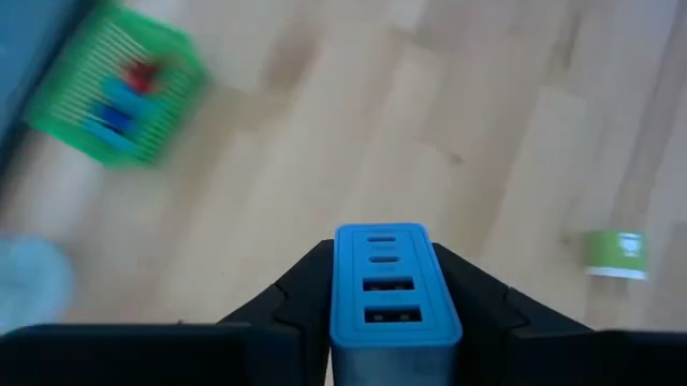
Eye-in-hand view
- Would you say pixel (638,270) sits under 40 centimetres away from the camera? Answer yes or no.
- yes
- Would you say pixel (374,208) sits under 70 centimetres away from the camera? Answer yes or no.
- yes
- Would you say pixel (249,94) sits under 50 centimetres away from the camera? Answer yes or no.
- yes
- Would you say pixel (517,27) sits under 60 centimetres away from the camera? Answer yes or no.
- yes
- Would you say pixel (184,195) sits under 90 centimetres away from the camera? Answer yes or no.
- yes
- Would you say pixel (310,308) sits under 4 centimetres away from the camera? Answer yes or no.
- no
